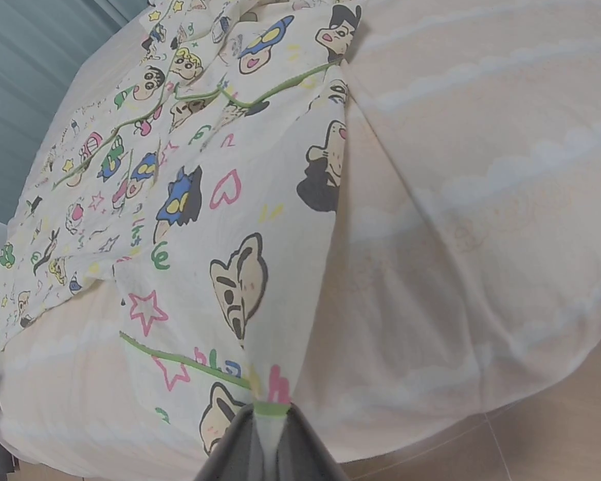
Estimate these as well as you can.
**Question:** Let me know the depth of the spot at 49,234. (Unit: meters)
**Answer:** roughly 0.25m

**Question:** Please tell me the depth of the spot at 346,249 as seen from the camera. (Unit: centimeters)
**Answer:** roughly 13cm

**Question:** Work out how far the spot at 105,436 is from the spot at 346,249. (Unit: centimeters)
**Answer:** roughly 21cm

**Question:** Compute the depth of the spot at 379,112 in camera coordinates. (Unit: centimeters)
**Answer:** roughly 15cm

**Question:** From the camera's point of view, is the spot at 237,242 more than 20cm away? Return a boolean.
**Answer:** false

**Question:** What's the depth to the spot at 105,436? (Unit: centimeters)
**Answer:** roughly 13cm

